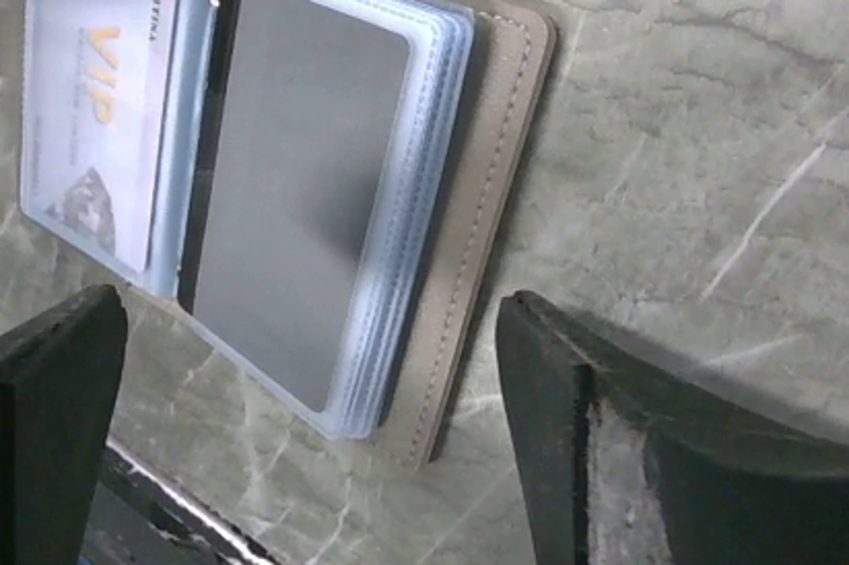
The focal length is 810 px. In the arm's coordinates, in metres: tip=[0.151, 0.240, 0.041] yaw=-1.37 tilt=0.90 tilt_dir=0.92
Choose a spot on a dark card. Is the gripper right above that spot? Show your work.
Dark card: pixel (295, 203)
Going straight down, the gripper lands at: (380, 274)
Error right in the image ≈ -0.023 m
Error up in the image ≈ 0.011 m
Image right, in the arm's axes = (cos(yaw), sin(yaw)) = (cos(-1.37), sin(-1.37)) = (0.199, -0.980)
Image up, in the arm's axes = (-sin(yaw), cos(yaw)) = (0.980, 0.199)
Move = error right * image right + error up * image up = -0.023 * (0.199, -0.980) + 0.011 * (0.980, 0.199) = (0.006, 0.025) m
Goal = tip + move = (0.151, 0.240) + (0.006, 0.025) = (0.157, 0.265) m
Length of the move = sqrt(0.006^2 + 0.025^2) = 0.026 m
Lined up (within 0.02 m)? 0.026 >= 0.02, so no
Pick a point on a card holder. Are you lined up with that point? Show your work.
Card holder: pixel (487, 159)
Going straight down, the gripper lands at: (380, 274)
Error right in the image ≈ 0.016 m
Error up in the image ≈ 0.023 m
Image right, in the arm's axes = (cos(yaw), sin(yaw)) = (cos(-1.37), sin(-1.37)) = (0.199, -0.980)
Image up, in the arm's axes = (-sin(yaw), cos(yaw)) = (0.980, 0.199)
Move = error right * image right + error up * image up = 0.016 * (0.199, -0.980) + 0.023 * (0.980, 0.199) = (0.026, -0.011) m
Goal = tip + move = (0.151, 0.240) + (0.026, -0.011) = (0.177, 0.229) m
Length of the move = sqrt(0.026^2 + (-0.011)^2) = 0.028 m
Lined up (within 0.02 m)? 0.028 >= 0.02, so no
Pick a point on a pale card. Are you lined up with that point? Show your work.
Pale card: pixel (104, 100)
Going straight down, the gripper lands at: (380, 274)
Error right in the image ≈ -0.089 m
Error up in the image ≈ 0.027 m
Image right, in the arm's axes = (cos(yaw), sin(yaw)) = (cos(-1.37), sin(-1.37)) = (0.199, -0.980)
Image up, in the arm's axes = (-sin(yaw), cos(yaw)) = (0.980, 0.199)
Move = error right * image right + error up * image up = -0.089 * (0.199, -0.980) + 0.027 * (0.980, 0.199) = (0.009, 0.093) m
Goal = tip + move = (0.151, 0.240) + (0.009, 0.093) = (0.160, 0.333) m
Length of the move = sqrt(0.009^2 + 0.093^2) = 0.093 m
Lined up (within 0.02 m)? 0.093 >= 0.02, so no
